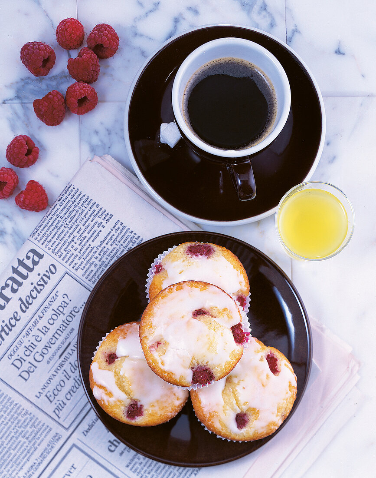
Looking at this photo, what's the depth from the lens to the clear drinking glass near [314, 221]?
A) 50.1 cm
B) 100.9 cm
A
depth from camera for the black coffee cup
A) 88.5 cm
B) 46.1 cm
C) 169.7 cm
B
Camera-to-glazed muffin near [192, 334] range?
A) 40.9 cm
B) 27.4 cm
A
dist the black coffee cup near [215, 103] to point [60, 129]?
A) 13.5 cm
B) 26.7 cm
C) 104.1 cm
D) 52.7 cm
A
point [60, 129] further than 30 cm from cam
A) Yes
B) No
A
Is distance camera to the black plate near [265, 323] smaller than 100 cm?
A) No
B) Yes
B
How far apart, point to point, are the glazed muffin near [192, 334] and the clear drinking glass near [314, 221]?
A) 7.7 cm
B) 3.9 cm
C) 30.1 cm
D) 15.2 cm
D
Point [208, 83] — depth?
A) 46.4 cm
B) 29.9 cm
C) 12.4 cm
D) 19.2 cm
A
